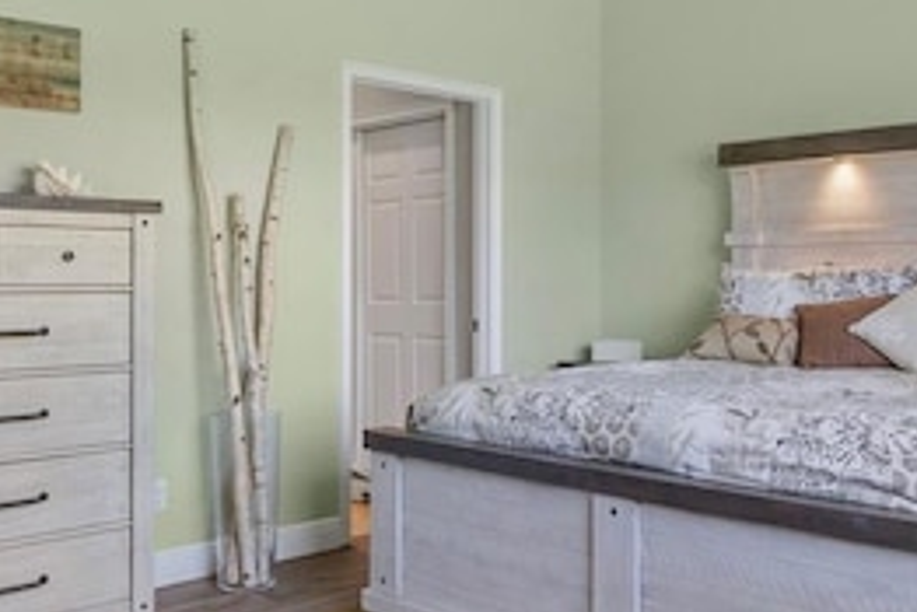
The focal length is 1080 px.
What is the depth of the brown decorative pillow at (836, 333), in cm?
390.6
